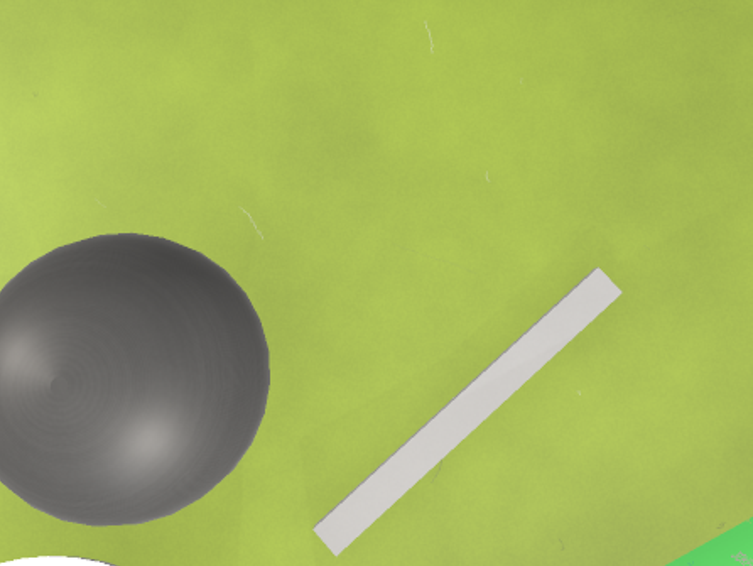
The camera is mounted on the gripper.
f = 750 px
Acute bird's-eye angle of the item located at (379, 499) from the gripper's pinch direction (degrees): 42
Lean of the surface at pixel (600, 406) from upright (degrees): 90
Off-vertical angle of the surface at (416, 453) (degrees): 90
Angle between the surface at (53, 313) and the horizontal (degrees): 23
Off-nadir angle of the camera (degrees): 5
